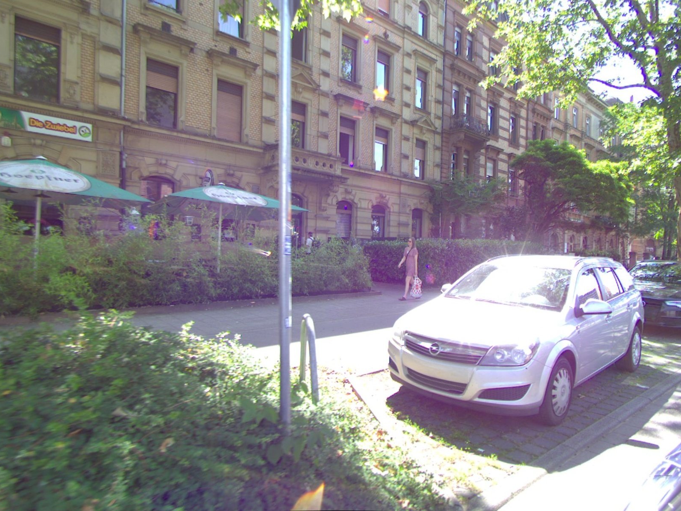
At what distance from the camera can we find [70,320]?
729cm

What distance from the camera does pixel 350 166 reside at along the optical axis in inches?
770

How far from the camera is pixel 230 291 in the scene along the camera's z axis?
953cm

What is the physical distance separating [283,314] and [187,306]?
80.0 inches

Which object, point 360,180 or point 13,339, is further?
point 360,180

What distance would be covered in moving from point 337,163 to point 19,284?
12.9 meters

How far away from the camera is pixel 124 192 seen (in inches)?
526

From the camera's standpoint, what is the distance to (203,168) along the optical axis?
49.8ft

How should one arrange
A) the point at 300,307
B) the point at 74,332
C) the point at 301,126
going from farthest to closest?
the point at 300,307 → the point at 74,332 → the point at 301,126

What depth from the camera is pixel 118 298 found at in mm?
8065

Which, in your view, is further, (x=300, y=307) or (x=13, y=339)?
(x=300, y=307)

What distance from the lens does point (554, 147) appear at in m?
21.3

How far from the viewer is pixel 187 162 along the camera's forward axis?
14.8 m

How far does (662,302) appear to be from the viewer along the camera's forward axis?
332 inches

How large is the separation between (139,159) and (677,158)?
15.7 meters

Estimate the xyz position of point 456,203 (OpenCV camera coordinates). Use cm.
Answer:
(615, -264, 2229)

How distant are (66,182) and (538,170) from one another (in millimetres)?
19361

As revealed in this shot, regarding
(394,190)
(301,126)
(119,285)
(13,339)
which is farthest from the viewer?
(394,190)

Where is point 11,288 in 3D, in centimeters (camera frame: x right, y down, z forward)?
(-562, 55, 719)

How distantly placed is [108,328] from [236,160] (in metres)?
10.3

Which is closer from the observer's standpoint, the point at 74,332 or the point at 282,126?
the point at 282,126

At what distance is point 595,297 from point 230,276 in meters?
7.20

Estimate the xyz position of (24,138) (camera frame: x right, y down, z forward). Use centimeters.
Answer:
(-880, -313, 1165)
